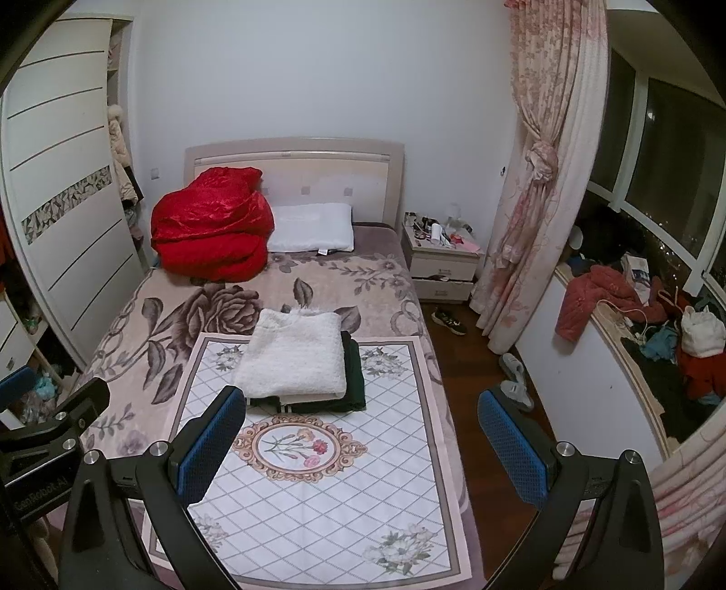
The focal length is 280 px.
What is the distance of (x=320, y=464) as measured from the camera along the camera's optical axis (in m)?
0.752

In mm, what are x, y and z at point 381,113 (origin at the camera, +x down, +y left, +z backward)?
(-1295, -103, -1521)

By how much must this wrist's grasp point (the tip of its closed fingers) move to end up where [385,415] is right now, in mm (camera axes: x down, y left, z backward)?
(321, -66, -781)

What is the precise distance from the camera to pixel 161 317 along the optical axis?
43.48 inches

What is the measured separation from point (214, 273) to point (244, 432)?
34.72 inches

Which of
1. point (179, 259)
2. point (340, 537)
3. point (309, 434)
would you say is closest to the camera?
point (340, 537)

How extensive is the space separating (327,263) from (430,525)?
4.475 feet

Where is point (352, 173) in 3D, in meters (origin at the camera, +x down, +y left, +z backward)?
(-0.924, 0.090, -1.733)

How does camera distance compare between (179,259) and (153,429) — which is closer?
(153,429)

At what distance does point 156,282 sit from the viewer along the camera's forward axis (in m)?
1.284

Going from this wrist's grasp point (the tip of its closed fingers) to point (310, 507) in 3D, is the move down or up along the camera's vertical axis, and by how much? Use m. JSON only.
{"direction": "down", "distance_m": 0.525}

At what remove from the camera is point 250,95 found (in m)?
1.304

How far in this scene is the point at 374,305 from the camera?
4.413ft

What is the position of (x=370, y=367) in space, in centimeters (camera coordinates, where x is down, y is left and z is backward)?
(22.1, -1.8, -106.1)

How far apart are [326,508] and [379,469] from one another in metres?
0.206

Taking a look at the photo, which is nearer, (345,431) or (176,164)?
(345,431)

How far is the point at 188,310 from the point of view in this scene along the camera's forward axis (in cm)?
116.5

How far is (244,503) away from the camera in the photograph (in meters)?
0.616

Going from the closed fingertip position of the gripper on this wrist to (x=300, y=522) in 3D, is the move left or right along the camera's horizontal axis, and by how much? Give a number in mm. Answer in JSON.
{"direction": "left", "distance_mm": 184}

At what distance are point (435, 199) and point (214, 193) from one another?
151.8 cm

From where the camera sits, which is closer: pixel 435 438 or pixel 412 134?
pixel 435 438

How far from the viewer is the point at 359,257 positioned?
5.433 feet

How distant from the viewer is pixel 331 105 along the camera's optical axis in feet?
4.765

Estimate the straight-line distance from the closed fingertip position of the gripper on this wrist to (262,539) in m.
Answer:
0.782

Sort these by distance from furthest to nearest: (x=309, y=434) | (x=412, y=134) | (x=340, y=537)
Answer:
1. (x=412, y=134)
2. (x=309, y=434)
3. (x=340, y=537)

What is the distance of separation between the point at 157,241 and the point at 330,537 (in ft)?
5.009

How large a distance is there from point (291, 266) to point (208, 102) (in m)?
1.318
